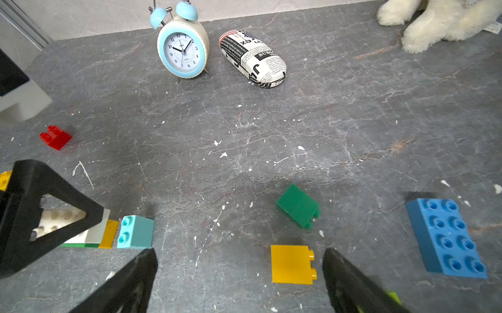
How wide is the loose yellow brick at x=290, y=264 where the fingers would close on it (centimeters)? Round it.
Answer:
Approximately 4 centimeters
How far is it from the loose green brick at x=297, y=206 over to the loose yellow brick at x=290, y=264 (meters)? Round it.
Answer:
Approximately 0.06 meters
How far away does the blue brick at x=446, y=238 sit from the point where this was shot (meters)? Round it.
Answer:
Approximately 0.16 meters
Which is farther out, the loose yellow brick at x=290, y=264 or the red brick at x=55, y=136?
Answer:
The red brick
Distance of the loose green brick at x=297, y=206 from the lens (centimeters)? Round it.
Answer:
Approximately 20 centimeters
